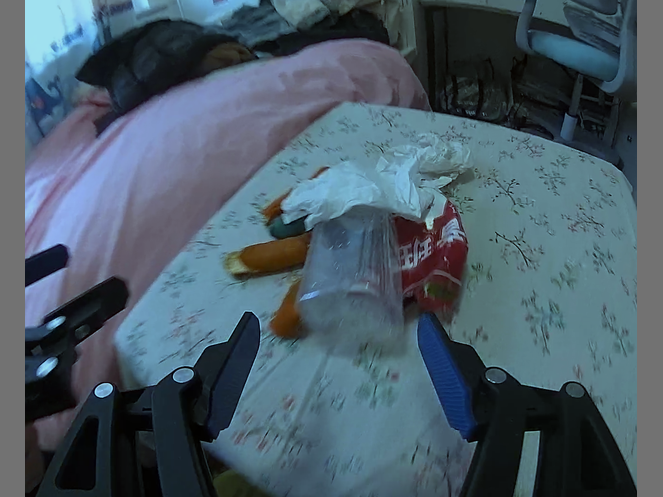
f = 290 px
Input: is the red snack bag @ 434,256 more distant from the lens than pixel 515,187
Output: No.
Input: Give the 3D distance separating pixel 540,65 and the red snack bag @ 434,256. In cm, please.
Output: They're about 146.9 centimetres apart.
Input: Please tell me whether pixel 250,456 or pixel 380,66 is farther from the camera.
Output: It would be pixel 380,66.
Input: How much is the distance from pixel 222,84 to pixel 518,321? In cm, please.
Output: Roughly 64.9 centimetres in a straight line.
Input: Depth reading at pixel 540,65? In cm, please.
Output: I'd estimate 93.1 centimetres.
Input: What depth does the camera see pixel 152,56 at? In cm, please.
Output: The depth is 62.3 centimetres.
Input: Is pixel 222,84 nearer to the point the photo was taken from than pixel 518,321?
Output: No.
